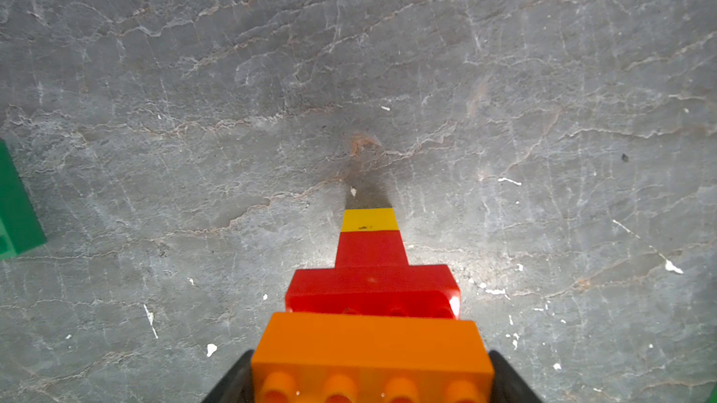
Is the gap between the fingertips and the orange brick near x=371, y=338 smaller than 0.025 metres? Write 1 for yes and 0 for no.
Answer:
1
